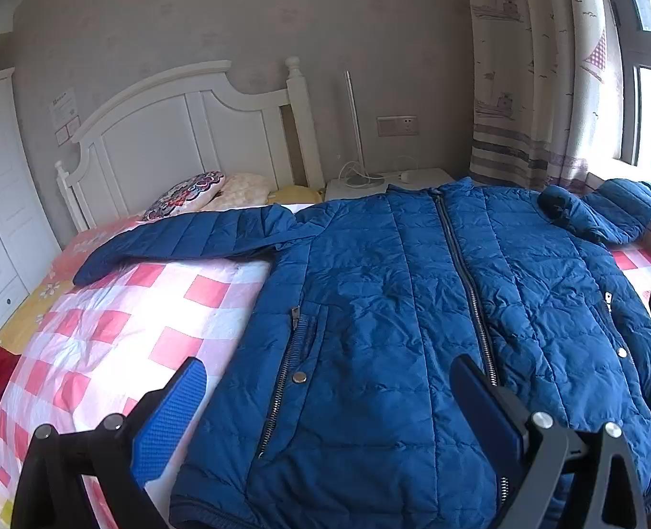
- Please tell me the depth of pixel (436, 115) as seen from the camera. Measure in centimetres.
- roughly 110.6 cm
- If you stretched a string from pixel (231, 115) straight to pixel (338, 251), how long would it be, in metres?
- roughly 0.992 m
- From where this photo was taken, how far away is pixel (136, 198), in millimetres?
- roughly 1304 mm
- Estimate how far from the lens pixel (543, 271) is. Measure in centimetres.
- roughly 30.8 cm
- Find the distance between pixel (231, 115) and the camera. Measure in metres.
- roughly 1.108 m
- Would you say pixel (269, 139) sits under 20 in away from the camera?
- no
